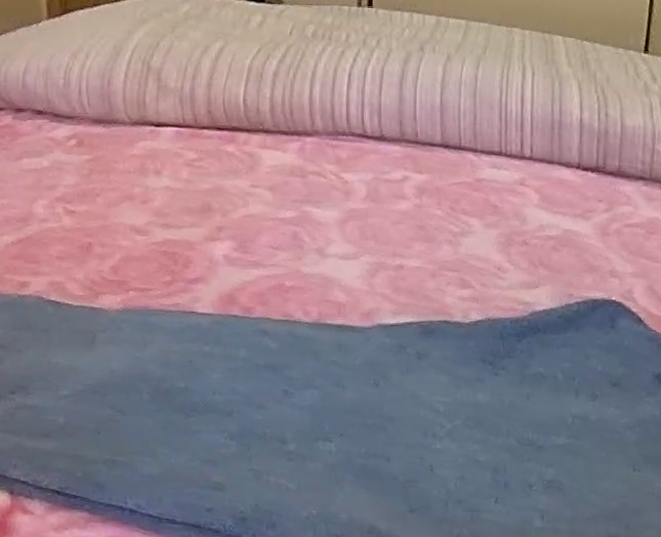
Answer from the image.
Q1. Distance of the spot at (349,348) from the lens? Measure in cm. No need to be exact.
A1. 47cm from the camera.

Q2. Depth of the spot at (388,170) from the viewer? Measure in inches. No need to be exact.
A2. 35in from the camera.

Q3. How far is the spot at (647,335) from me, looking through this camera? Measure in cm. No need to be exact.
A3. The spot at (647,335) sits about 49cm away.

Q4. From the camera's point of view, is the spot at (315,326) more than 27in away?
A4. No.

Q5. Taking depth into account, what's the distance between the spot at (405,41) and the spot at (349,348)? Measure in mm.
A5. I get 738mm.

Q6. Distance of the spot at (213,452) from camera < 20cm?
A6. No.

